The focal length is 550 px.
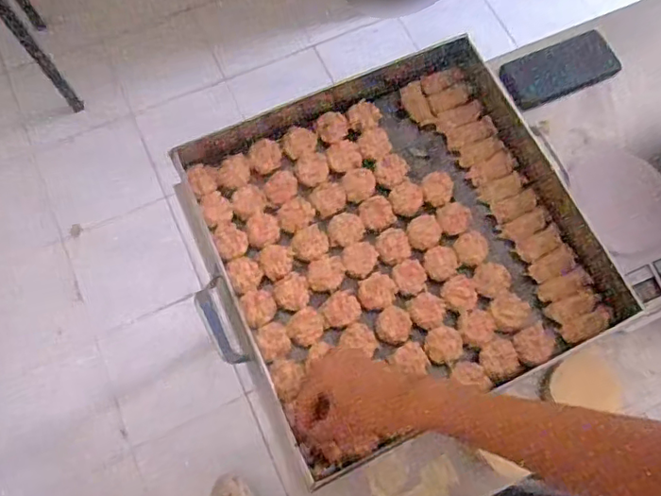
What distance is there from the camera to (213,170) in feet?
2.242

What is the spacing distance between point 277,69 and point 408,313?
136.0 centimetres

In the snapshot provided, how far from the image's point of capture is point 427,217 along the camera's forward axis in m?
0.677

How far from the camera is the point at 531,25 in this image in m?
1.756

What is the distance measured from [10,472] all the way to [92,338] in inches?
14.82

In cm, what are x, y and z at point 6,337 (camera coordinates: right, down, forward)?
(-87.5, 24.2, 151.7)

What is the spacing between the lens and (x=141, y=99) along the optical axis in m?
1.706

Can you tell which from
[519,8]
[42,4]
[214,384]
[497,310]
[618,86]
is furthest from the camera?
[519,8]

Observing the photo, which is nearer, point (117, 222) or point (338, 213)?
point (338, 213)

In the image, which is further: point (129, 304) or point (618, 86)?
point (129, 304)

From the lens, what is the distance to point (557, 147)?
0.776 m

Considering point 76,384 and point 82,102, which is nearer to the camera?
point 76,384

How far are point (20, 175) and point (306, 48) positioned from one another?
0.941 meters

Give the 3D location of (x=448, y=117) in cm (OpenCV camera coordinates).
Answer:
(15.6, -17.2, 72.1)

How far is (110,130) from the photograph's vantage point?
65.05 inches

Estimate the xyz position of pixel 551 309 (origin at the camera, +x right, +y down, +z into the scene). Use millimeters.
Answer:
(260, 72, 644)

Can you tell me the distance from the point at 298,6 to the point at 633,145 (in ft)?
4.212

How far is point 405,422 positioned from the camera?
0.606 metres

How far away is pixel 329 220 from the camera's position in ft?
2.225

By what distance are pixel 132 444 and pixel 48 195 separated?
750 millimetres

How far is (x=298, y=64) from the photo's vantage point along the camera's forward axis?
5.877ft

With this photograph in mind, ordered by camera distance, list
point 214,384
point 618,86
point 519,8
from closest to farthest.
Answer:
point 618,86
point 214,384
point 519,8

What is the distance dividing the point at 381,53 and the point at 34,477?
61.28 inches
